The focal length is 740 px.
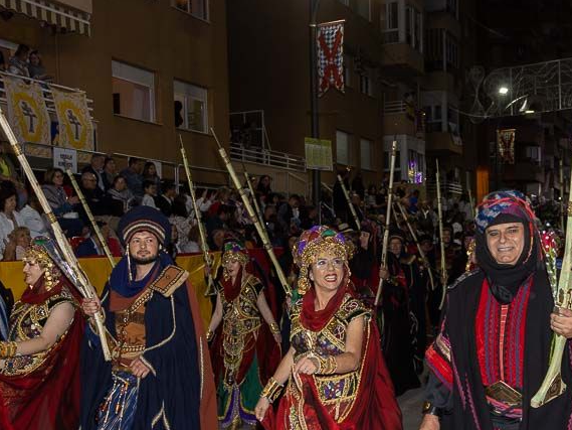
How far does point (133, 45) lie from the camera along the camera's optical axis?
18282 millimetres

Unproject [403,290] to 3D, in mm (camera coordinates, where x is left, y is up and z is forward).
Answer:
(-1513, -968, 9423)

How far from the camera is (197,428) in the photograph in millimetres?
4794

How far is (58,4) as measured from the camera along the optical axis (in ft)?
51.5

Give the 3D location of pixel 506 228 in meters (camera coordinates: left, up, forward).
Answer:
(-1.00, -0.06, 3.33)

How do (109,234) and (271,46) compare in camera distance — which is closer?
(109,234)

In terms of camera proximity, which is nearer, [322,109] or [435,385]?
[435,385]

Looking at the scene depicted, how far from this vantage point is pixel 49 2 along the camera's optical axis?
51.0ft

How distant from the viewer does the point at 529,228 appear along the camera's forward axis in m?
3.33

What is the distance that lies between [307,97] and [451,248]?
40.1 feet

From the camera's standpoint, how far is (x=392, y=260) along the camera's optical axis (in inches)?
384

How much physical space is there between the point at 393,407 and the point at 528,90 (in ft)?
104

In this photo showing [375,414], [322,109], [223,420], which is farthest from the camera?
[322,109]

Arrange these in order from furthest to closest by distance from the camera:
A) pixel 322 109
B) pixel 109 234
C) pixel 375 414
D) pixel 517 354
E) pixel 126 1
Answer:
pixel 322 109 > pixel 126 1 > pixel 109 234 > pixel 375 414 > pixel 517 354

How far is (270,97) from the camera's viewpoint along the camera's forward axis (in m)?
26.1

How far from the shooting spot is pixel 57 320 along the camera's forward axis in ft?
16.6

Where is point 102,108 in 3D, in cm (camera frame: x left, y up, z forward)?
(398, 228, 1693)

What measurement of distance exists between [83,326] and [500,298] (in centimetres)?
317

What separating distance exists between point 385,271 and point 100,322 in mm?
4387

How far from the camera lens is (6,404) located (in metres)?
5.10

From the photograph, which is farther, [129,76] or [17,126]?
[129,76]

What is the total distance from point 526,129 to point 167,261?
56.8 m

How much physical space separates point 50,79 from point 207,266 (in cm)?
774
